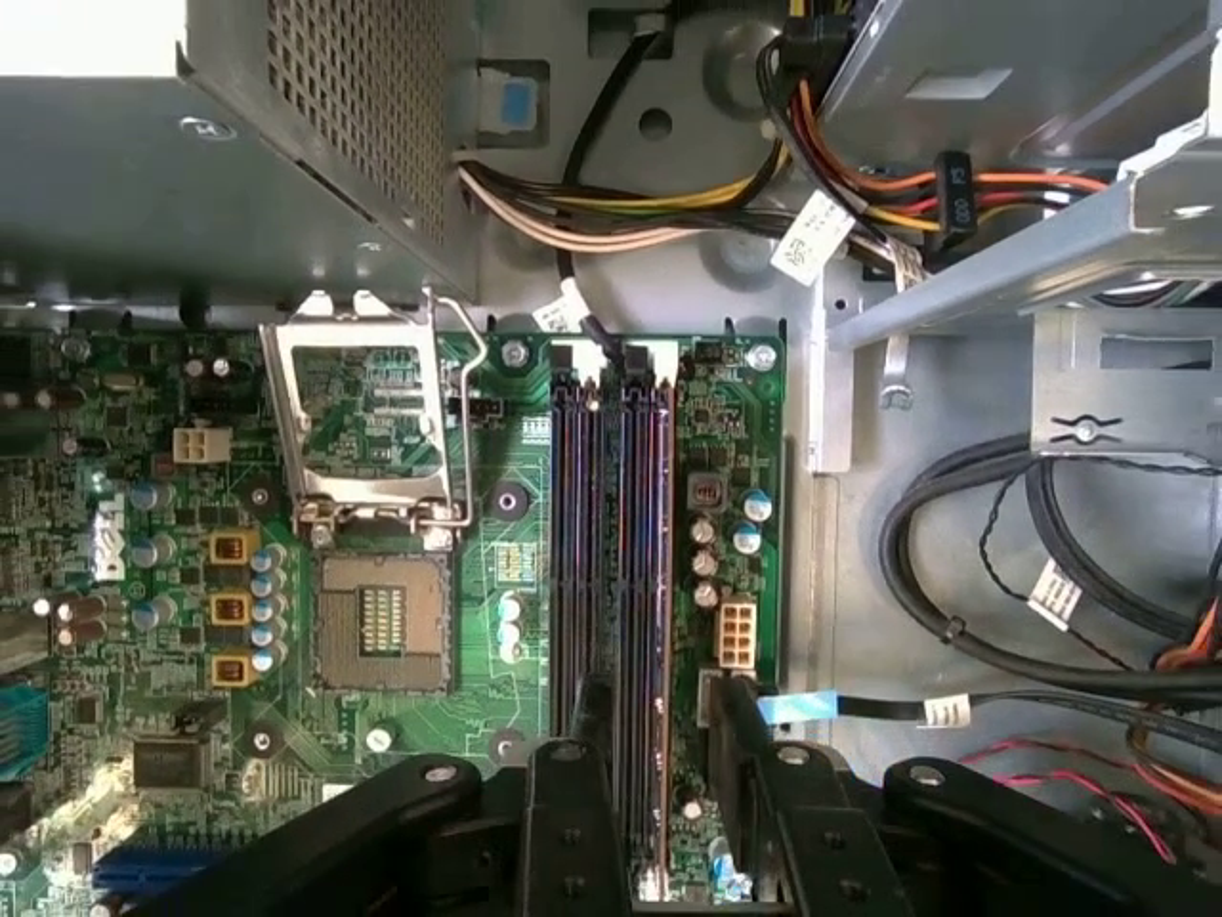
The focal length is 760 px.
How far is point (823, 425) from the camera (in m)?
0.224
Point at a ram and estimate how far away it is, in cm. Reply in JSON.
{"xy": [659, 518], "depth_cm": 21.3}
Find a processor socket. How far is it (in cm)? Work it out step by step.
Position in the image: (384, 619)
Edges: (317, 622), (449, 622)
Apparent size = 449 - 317 = 132 px
Physical size ~ 4.0 cm
Depth = focal length * physical size / apparent size = 760 * 4.0 / 132 = 23.0 cm
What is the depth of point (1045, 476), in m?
0.205
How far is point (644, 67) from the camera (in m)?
0.226
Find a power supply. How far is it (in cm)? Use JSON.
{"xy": [289, 134], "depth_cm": 10.3}
